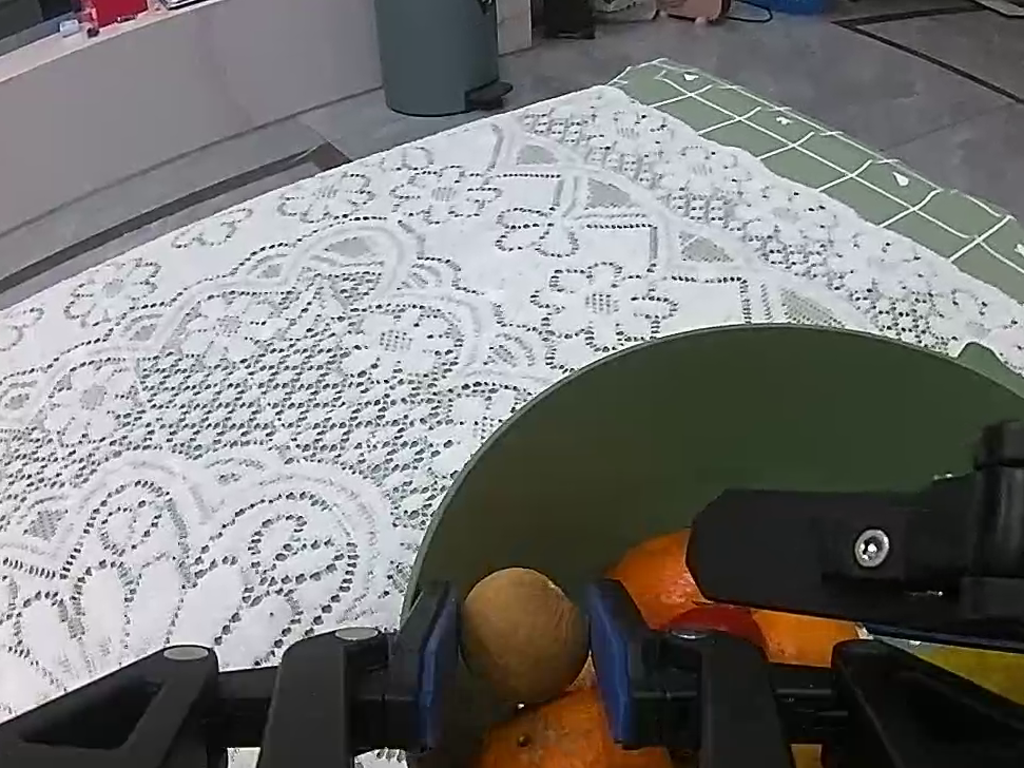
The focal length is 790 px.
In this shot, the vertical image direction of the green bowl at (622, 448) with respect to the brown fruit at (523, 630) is up.
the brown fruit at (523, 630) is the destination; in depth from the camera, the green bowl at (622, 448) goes closer
